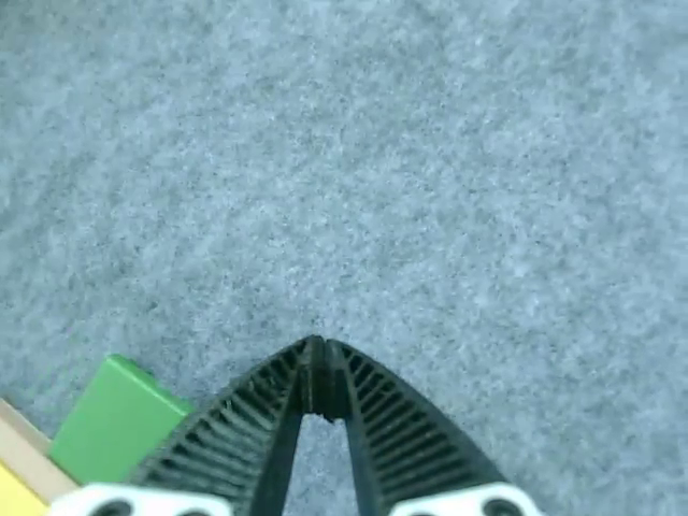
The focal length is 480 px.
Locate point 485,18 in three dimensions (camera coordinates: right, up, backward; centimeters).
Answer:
(4.3, 8.0, -16.3)

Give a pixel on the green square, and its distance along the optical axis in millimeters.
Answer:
(113, 420), 147 millimeters

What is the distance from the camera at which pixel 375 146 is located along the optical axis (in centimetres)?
16.1

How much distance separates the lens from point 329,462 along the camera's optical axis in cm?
14.0

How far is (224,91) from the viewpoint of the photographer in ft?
0.58

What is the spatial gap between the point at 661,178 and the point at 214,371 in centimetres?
14.6

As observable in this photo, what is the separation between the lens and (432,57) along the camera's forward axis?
163 mm

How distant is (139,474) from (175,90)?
0.476 ft

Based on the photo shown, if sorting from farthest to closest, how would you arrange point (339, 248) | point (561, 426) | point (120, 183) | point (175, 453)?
1. point (120, 183)
2. point (339, 248)
3. point (561, 426)
4. point (175, 453)

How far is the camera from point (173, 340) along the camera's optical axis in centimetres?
15.8

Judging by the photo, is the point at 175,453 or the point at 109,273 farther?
the point at 109,273

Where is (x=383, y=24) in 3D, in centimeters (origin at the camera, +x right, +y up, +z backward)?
(0.9, 8.1, -16.9)

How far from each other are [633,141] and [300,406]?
0.12 m

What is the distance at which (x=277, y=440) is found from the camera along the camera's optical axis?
92 millimetres

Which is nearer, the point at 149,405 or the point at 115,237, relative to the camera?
the point at 149,405

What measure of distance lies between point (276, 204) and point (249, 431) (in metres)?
0.09

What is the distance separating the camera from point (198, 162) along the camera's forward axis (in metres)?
0.17

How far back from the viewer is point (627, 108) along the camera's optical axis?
148mm
